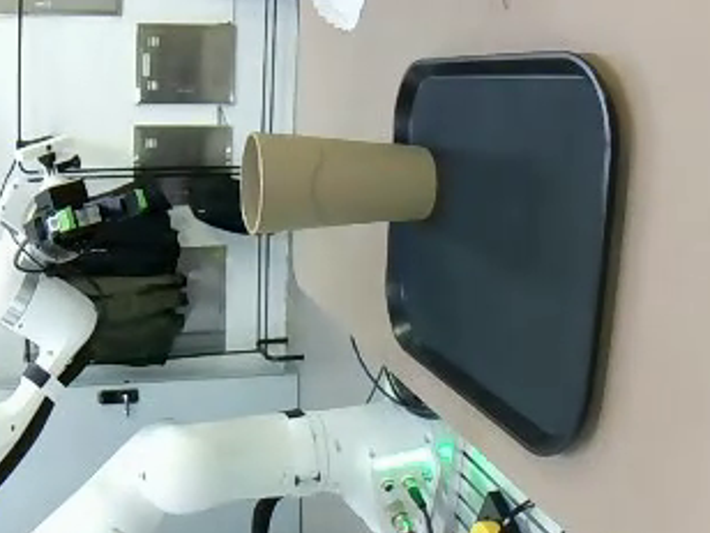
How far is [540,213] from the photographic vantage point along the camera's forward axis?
56.0cm

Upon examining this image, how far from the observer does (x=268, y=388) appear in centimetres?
441.4

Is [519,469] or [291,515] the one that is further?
[291,515]

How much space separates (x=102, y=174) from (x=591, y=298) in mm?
3962

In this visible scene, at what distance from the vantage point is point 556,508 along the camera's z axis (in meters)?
0.542

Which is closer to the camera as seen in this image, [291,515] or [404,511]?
[404,511]

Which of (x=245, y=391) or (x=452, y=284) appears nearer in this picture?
(x=452, y=284)

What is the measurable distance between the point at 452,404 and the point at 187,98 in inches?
152.34

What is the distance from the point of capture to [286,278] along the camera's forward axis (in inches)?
181.77

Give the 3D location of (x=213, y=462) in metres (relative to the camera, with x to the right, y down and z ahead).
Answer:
(-0.163, 0.224, 0.933)

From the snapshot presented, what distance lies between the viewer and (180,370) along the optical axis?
4.370 meters

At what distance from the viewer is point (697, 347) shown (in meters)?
0.412

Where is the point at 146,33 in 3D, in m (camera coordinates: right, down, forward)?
(-1.078, -1.229, 4.172)

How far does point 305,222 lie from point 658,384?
34.4 cm

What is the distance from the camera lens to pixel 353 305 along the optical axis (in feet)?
3.121

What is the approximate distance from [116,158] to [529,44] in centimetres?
394.3

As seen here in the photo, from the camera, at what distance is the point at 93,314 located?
1.128 meters

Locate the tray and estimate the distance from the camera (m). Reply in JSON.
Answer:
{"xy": [512, 245], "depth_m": 0.596}
